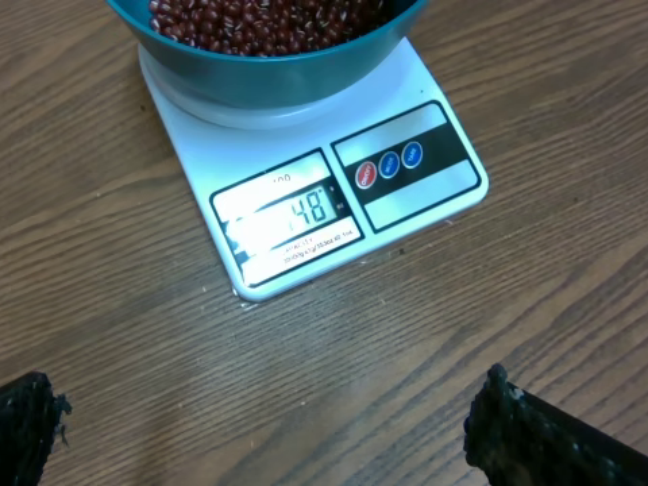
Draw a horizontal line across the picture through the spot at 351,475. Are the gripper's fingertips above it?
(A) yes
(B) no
A
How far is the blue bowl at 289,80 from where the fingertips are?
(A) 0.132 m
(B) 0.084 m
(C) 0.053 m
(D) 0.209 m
A
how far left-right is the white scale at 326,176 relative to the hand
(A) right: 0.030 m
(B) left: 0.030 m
A
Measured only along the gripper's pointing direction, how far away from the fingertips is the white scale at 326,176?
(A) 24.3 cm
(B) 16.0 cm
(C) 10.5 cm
B
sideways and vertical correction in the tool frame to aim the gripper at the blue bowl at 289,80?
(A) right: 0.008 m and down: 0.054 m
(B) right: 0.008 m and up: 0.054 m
B
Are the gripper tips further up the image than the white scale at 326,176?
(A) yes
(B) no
B
